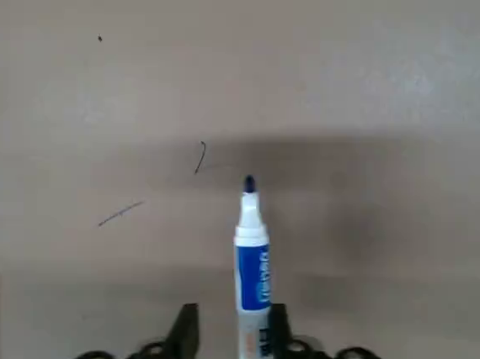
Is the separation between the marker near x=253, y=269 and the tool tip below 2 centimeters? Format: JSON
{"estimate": false}
